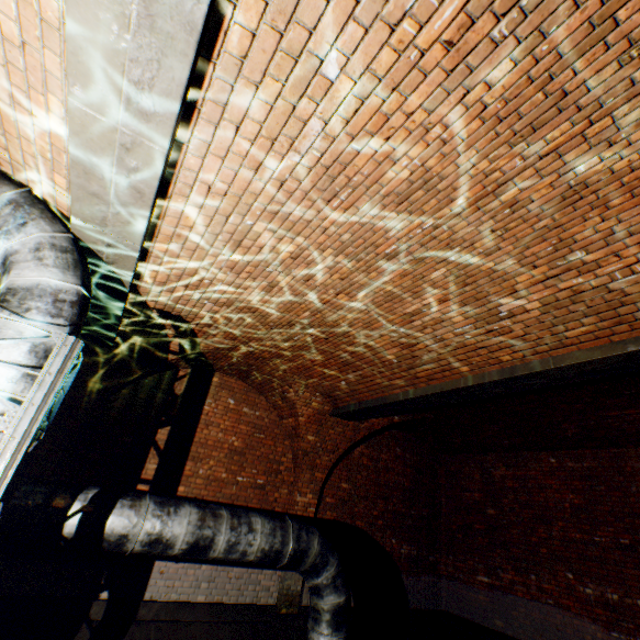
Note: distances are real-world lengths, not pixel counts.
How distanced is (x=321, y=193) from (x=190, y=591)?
7.26 meters

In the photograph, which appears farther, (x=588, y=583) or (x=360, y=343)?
(x=588, y=583)

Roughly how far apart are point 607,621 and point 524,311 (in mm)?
6948

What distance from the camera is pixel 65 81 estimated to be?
2121mm

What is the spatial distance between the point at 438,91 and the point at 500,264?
6.03 ft

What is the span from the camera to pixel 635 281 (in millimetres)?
3043

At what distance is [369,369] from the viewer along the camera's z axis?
589 cm

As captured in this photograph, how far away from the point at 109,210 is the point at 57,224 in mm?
653

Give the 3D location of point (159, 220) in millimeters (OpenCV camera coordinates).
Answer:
(-1409, -884, 3106)

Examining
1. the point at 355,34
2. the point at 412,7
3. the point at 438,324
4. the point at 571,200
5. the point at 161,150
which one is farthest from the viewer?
the point at 438,324

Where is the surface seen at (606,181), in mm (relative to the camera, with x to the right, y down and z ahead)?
(2037, -986, 2445)

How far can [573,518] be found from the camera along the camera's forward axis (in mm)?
7411

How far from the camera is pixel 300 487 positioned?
25.7 ft

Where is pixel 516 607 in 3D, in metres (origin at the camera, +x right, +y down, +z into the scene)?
(4.31, 6.29, 7.71)

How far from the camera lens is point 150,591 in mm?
6124

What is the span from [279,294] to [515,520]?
8220 mm

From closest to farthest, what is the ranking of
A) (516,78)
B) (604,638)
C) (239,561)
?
(516,78)
(239,561)
(604,638)

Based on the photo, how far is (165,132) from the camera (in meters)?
2.13

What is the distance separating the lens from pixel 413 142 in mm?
2375

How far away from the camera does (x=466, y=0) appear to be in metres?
1.64

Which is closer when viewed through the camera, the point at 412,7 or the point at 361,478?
the point at 412,7

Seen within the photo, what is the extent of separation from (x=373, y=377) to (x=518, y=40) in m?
4.92

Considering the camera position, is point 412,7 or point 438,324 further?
point 438,324
